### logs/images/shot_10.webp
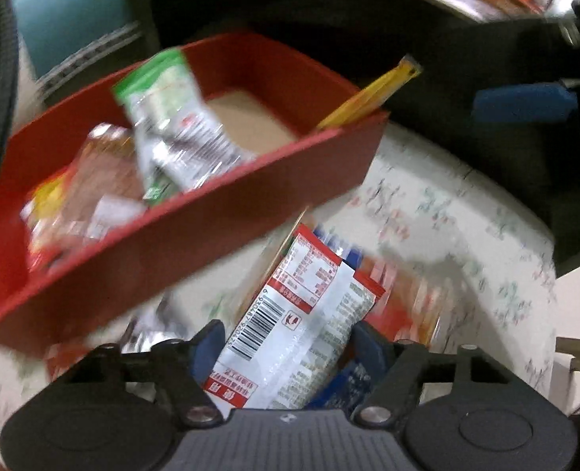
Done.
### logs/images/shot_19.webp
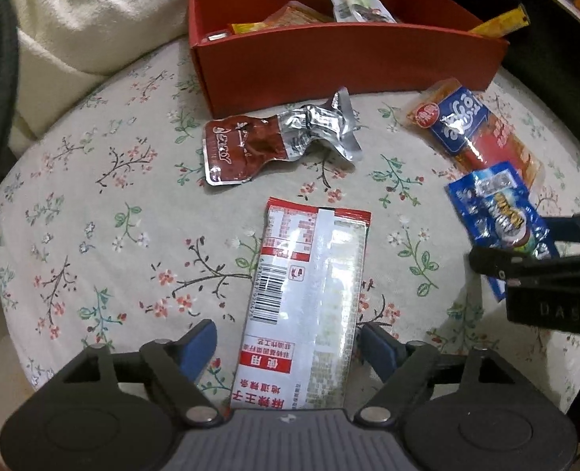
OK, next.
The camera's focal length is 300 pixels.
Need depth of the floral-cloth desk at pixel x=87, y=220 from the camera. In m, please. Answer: 0.181
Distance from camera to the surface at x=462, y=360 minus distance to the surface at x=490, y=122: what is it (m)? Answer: -0.109
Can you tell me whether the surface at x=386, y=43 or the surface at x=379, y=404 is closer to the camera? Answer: surface at x=379, y=404
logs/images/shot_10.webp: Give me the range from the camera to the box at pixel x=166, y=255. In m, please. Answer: 0.153
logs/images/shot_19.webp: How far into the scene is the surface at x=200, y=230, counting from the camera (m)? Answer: 0.177
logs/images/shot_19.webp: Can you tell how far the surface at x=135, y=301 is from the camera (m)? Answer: 0.159
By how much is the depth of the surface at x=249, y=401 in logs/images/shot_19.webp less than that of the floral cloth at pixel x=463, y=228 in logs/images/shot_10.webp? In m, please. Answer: 0.100
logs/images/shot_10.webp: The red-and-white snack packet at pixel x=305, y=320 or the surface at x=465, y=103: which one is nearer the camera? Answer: red-and-white snack packet at pixel x=305, y=320
